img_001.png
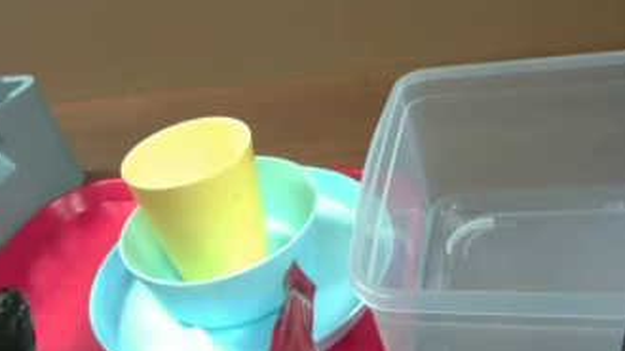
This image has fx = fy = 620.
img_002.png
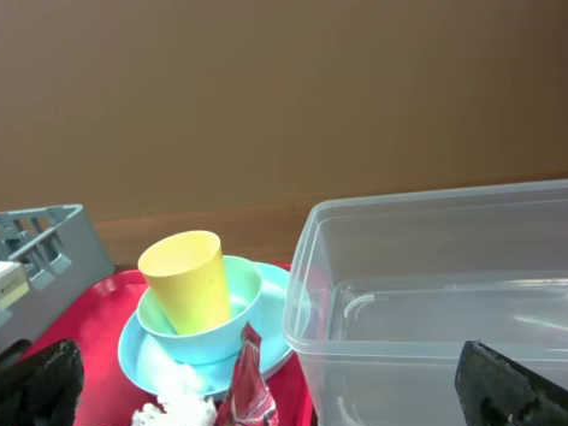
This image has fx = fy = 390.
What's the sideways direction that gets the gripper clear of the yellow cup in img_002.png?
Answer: Right.
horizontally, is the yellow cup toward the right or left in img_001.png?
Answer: Left.
